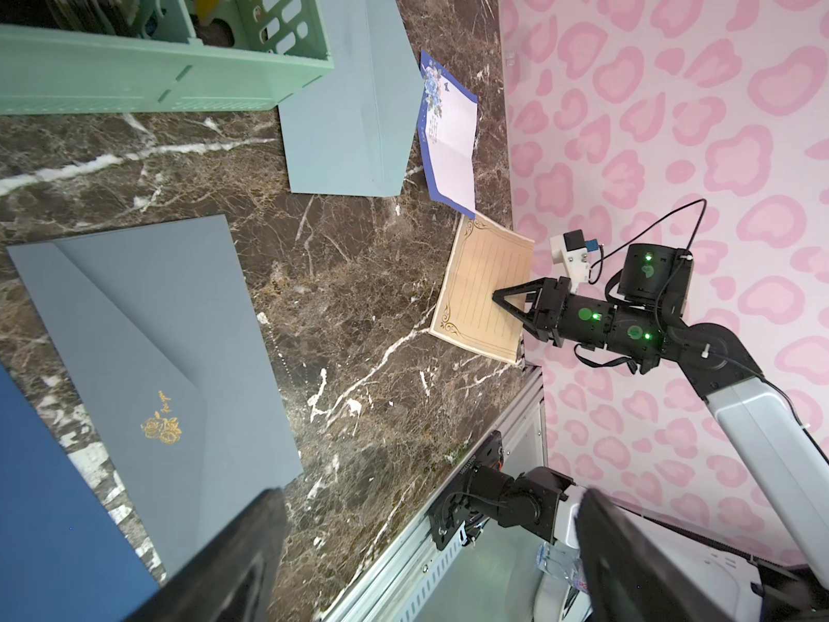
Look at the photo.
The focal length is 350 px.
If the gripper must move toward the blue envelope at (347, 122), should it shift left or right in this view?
Left.
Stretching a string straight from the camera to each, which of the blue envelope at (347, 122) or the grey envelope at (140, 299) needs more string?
The blue envelope.
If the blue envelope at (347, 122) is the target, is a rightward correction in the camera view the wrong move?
Yes.
